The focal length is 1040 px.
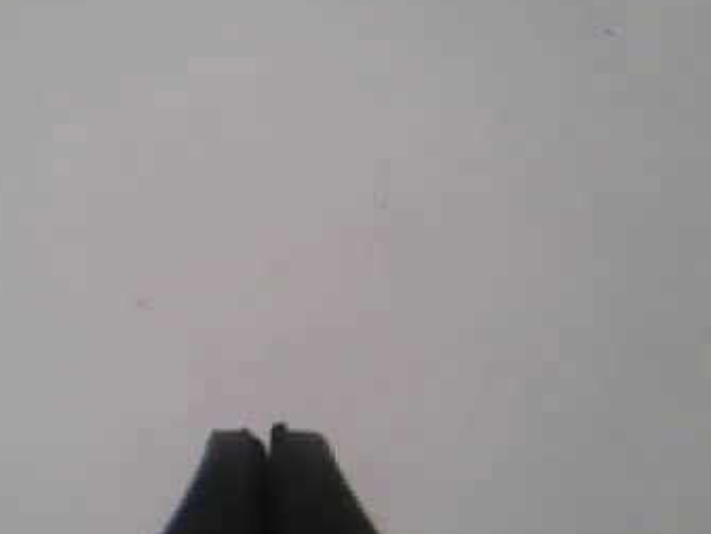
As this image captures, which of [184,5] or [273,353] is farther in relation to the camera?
[184,5]

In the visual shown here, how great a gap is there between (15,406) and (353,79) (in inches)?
7.03

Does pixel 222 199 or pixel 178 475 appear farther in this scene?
pixel 222 199

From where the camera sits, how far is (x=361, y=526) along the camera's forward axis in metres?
0.09

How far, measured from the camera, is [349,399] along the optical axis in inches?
10.92

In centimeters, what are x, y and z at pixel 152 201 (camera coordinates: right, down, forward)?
(-7.0, -2.2, 35.1)

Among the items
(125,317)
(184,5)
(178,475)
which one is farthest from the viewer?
(184,5)

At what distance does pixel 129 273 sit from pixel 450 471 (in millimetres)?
125

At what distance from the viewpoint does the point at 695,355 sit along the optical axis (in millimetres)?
276

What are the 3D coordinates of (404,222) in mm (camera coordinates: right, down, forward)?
(15, -14, 327)

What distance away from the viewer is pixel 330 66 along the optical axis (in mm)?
402

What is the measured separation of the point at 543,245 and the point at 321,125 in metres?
0.10

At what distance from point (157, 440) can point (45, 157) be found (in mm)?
151

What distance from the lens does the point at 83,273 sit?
328 millimetres

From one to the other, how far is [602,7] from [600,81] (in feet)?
0.17

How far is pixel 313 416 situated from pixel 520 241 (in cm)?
8.6

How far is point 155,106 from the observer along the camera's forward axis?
39.6cm

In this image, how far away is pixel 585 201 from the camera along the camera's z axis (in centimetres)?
32.5

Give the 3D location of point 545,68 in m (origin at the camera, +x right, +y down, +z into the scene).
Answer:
(0.068, -0.072, 0.381)

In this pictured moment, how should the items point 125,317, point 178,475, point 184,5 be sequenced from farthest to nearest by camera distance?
1. point 184,5
2. point 125,317
3. point 178,475

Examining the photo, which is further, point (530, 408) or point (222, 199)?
point (222, 199)

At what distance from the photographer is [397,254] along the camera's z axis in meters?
0.32

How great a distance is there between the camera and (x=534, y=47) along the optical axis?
392 mm
